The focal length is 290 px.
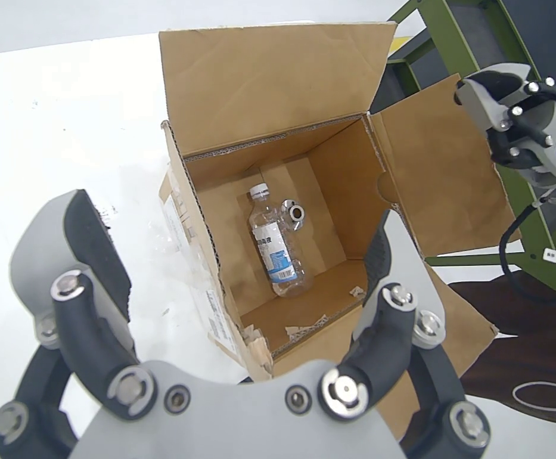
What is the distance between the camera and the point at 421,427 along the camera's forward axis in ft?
0.261

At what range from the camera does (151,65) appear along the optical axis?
1.423ft

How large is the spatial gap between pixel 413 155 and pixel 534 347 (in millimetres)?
652

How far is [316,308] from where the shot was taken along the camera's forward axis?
39.5 cm

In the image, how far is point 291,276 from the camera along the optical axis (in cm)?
45.0

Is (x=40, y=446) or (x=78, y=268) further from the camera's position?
(x=78, y=268)

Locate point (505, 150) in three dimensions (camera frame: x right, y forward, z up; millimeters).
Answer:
(194, 252, 67)

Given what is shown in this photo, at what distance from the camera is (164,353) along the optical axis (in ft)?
1.345

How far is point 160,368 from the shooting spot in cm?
6.3

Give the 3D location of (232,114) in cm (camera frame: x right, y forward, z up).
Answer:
(-4.8, 29.1, 12.3)

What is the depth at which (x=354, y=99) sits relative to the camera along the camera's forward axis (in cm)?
39.3

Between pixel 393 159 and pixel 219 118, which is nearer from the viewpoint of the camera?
pixel 219 118

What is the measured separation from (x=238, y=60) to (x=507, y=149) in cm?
25.0

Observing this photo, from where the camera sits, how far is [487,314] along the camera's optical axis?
898mm

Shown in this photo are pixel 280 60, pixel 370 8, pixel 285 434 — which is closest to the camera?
pixel 285 434

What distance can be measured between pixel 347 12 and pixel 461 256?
1.581m

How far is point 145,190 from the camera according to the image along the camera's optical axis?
0.416 m

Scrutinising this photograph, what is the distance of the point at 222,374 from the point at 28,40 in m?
1.259

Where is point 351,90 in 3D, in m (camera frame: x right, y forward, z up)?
(0.100, 0.377, 0.186)

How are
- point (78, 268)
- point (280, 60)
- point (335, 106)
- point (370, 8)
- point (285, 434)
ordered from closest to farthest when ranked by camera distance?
point (285, 434) → point (78, 268) → point (280, 60) → point (335, 106) → point (370, 8)

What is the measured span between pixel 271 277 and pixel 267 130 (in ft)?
0.765

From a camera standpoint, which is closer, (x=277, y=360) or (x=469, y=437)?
(x=469, y=437)

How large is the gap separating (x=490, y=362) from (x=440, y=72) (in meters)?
0.901
